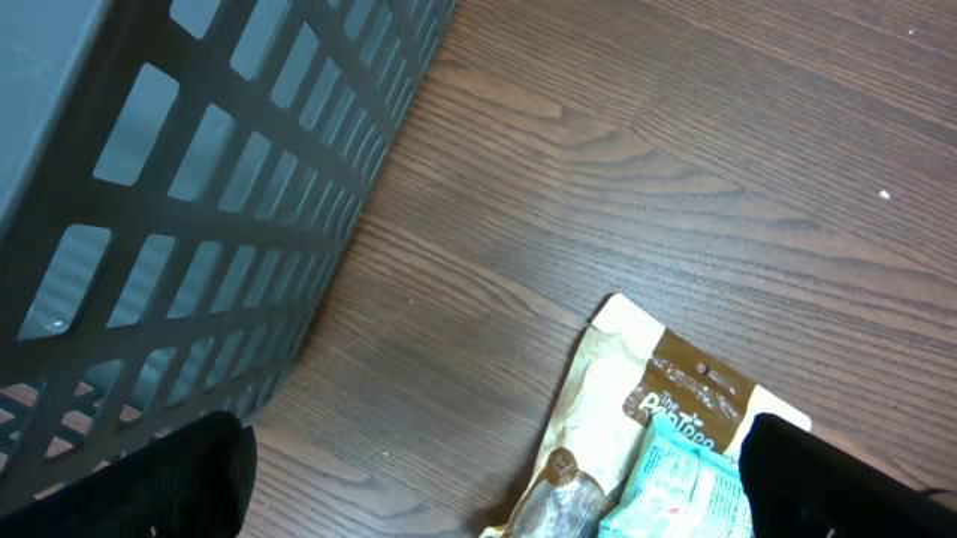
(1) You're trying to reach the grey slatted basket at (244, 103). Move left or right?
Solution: Left
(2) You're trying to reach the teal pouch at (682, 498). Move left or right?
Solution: Right
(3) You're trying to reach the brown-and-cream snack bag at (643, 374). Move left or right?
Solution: Right
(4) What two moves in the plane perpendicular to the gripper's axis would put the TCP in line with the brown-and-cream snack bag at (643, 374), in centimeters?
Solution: Right by 10.4 cm, then down by 12.3 cm
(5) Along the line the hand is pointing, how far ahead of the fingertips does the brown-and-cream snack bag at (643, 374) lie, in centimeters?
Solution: 17.8 cm
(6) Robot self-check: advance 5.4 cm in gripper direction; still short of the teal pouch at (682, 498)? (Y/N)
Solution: Y
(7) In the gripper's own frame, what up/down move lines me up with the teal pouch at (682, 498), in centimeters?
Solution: Down by 16.8 cm
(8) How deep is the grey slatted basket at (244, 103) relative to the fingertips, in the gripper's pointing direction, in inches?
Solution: 3.0 in
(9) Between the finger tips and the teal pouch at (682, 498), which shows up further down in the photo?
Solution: The teal pouch at (682, 498)
